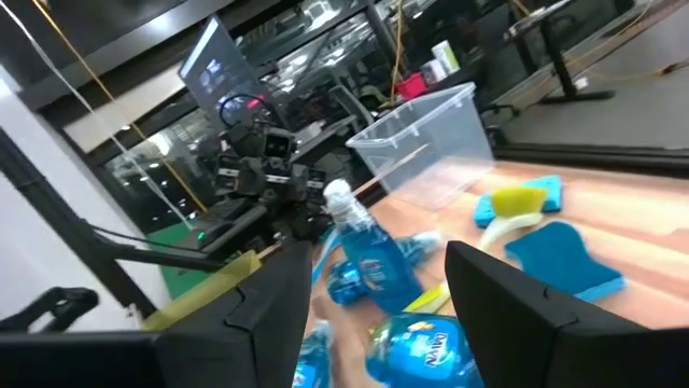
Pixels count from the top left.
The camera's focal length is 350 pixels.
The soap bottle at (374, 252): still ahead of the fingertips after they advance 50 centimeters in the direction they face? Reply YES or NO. NO
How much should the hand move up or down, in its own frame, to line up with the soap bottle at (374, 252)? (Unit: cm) 13.5 down
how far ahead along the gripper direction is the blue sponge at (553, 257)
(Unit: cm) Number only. 19.6
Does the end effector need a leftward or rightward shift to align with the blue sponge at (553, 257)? right
